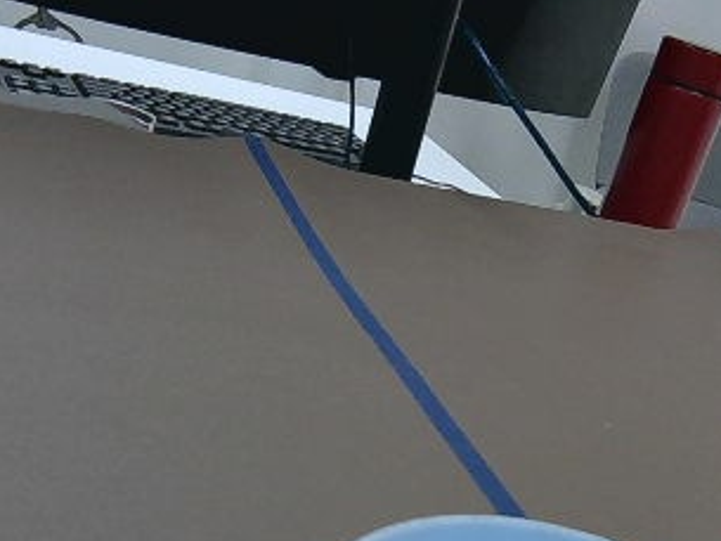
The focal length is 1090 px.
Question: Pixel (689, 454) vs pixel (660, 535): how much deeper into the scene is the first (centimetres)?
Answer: 7

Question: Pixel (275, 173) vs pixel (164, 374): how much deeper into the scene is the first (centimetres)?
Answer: 25

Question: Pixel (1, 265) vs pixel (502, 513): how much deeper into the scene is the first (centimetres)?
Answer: 8

